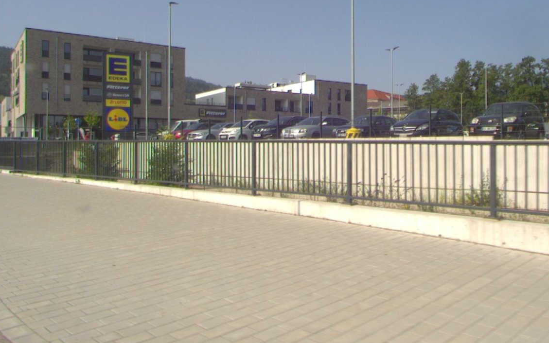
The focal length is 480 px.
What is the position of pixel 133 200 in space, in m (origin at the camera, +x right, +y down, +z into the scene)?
(-3.06, 0.60, 10.96)

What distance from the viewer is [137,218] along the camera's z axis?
8573 mm

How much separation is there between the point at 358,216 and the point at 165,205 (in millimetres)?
4464

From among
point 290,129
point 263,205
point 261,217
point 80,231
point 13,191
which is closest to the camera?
point 80,231

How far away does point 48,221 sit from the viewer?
332 inches

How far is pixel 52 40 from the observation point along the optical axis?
246ft

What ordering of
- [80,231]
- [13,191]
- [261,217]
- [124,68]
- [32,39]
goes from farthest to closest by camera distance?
1. [32,39]
2. [124,68]
3. [13,191]
4. [261,217]
5. [80,231]

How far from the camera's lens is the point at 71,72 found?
251ft

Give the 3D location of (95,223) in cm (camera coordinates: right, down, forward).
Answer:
(-289, 80, 825)

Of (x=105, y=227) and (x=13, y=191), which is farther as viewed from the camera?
(x=13, y=191)

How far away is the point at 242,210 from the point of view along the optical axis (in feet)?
30.3

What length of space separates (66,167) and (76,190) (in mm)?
4233

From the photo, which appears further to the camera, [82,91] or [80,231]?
[82,91]

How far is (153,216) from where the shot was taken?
875cm

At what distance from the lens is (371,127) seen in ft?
59.2

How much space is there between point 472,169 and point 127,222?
11.2 m

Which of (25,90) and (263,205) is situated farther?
(25,90)

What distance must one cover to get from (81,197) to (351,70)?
37.6 feet

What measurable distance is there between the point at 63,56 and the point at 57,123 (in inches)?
494

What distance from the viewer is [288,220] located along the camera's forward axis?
8036mm

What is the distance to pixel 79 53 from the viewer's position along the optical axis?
3031 inches

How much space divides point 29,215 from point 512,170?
42.0ft

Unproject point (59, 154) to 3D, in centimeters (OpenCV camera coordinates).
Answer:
(-730, -62, 1721)
